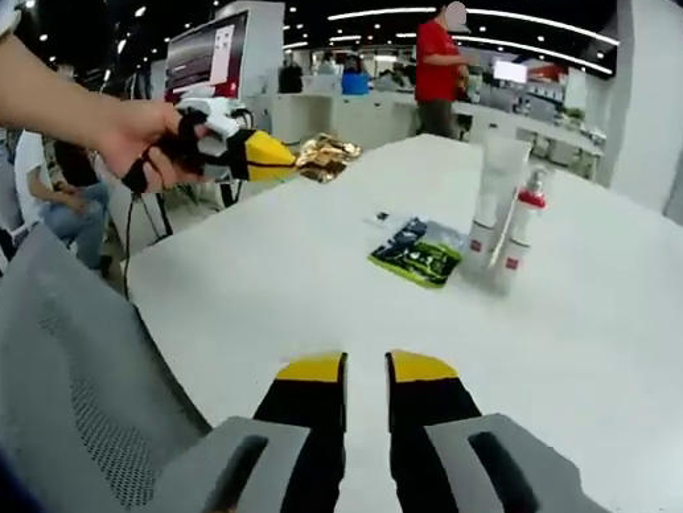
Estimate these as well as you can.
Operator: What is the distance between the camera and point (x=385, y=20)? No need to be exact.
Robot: around 391 cm
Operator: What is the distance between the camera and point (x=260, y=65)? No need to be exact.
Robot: around 346 cm
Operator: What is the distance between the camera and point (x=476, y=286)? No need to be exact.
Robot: around 34 cm
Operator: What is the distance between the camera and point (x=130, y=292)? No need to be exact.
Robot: around 32 cm
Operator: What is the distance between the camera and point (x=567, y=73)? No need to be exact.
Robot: around 314 cm
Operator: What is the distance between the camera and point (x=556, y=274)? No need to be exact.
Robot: around 35 cm
